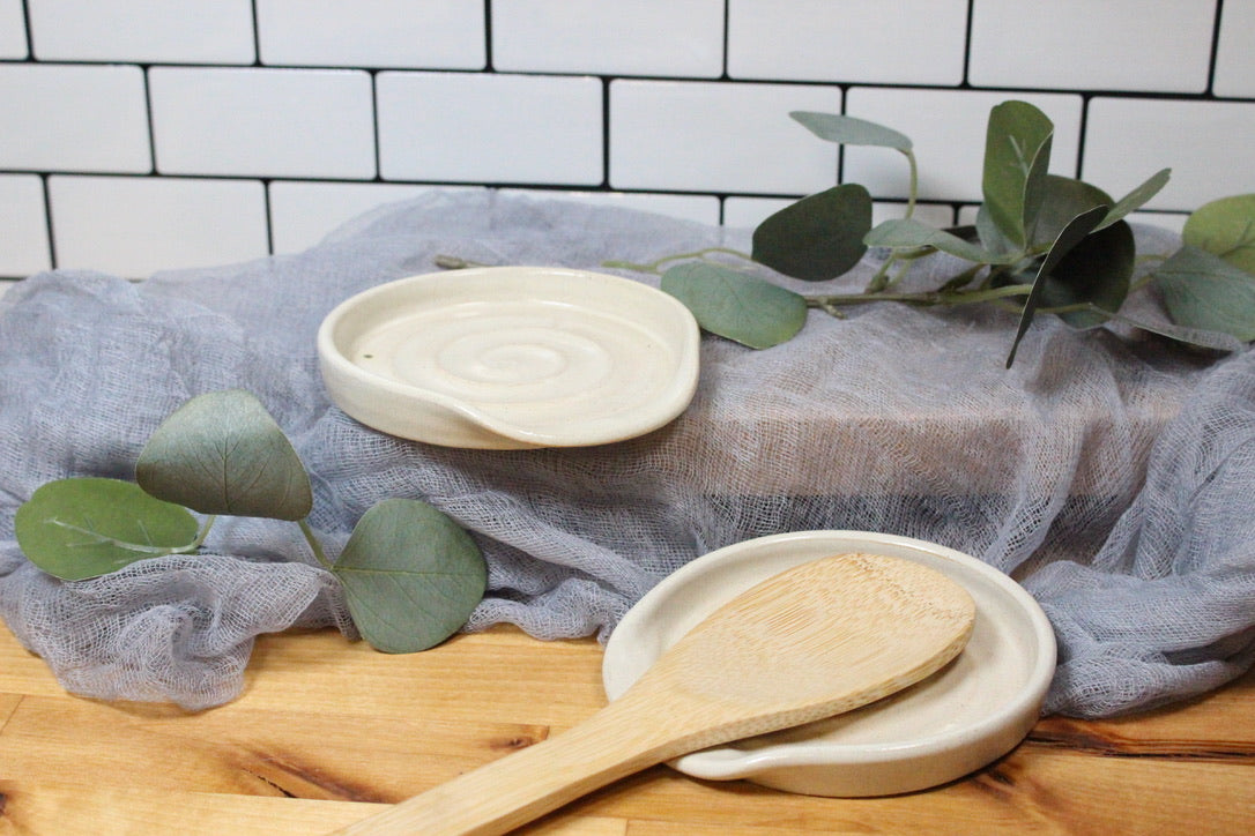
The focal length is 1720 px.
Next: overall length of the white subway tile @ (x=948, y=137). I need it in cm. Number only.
14.3
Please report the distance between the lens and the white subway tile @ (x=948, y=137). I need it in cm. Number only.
104.7
